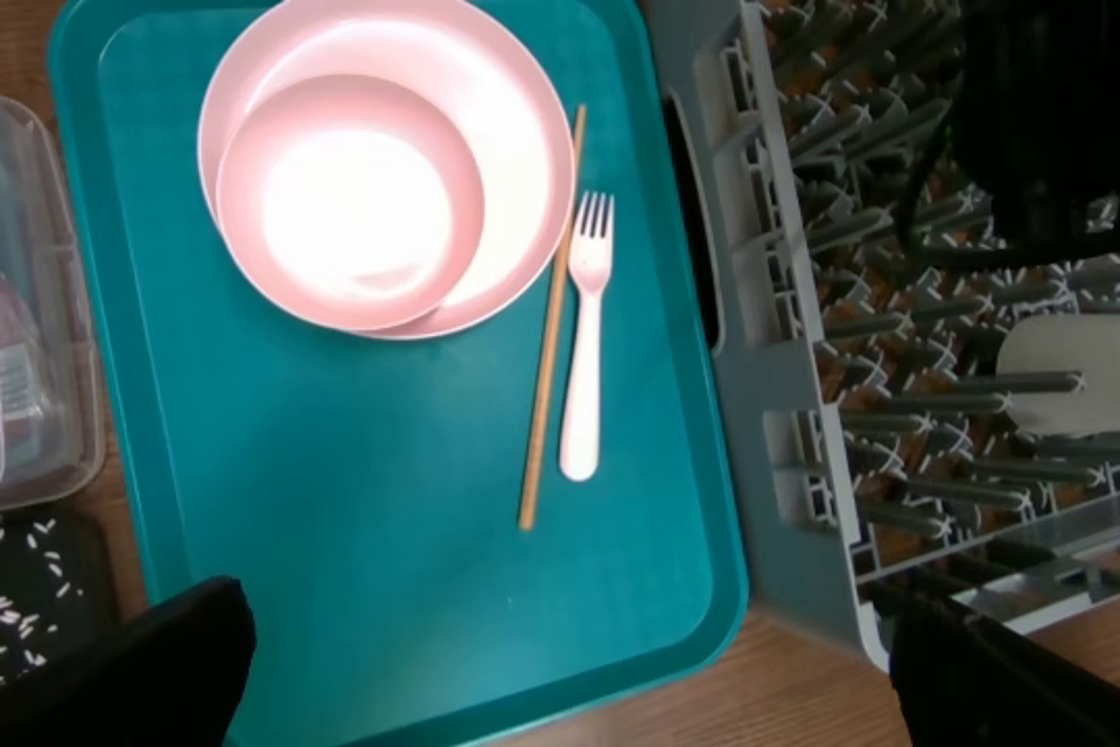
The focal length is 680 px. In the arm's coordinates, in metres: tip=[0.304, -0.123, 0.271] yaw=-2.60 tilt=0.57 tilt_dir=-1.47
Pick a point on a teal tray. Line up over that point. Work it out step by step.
Teal tray: at (326, 445)
Going straight down, the gripper lands at: (435, 466)
Error right in the image ≈ -0.056 m
Error up in the image ≈ 0.012 m
Image right, in the arm's axes = (cos(yaw), sin(yaw)) = (cos(-2.60), sin(-2.60)) = (-0.857, -0.516)
Image up, in the arm's axes = (-sin(yaw), cos(yaw)) = (0.516, -0.857)
Move = error right * image right + error up * image up = -0.056 * (-0.857, -0.516) + 0.012 * (0.516, -0.857) = (0.054, 0.019) m
Target = tip + move = (0.304, -0.123) + (0.054, 0.019) = (0.358, -0.104) m
Length of the move = sqrt(0.054^2 + 0.019^2) = 0.057 m
Already lined up (within 0.02 m)? 0.057 >= 0.02, so no
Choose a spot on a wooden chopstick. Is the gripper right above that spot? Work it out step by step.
Wooden chopstick: at (579, 127)
Going straight down, the gripper lands at: (435, 466)
Error right in the image ≈ 0.077 m
Error up in the image ≈ 0.193 m
Image right, in the arm's axes = (cos(yaw), sin(yaw)) = (cos(-2.60), sin(-2.60)) = (-0.857, -0.516)
Image up, in the arm's axes = (-sin(yaw), cos(yaw)) = (0.516, -0.857)
Move = error right * image right + error up * image up = 0.077 * (-0.857, -0.516) + 0.193 * (0.516, -0.857) = (0.034, -0.205) m
Target = tip + move = (0.304, -0.123) + (0.034, -0.205) = (0.338, -0.328) m
Length of the move = sqrt(0.034^2 + (-0.205)^2) = 0.208 m
Lined up (within 0.02 m)? 0.208 >= 0.02, so no
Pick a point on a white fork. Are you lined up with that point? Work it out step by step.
White fork: at (594, 241)
Going straight down, the gripper lands at: (435, 466)
Error right in the image ≈ 0.084 m
Error up in the image ≈ 0.126 m
Image right, in the arm's axes = (cos(yaw), sin(yaw)) = (cos(-2.60), sin(-2.60)) = (-0.857, -0.516)
Image up, in the arm's axes = (-sin(yaw), cos(yaw)) = (0.516, -0.857)
Move = error right * image right + error up * image up = 0.084 * (-0.857, -0.516) + 0.126 * (0.516, -0.857) = (-0.007, -0.151) m
Target = tip + move = (0.304, -0.123) + (-0.007, -0.151) = (0.297, -0.274) m
Length of the move = sqrt((-0.007)^2 + (-0.151)^2) = 0.151 m
Lined up (within 0.02 m)? 0.151 >= 0.02, so no
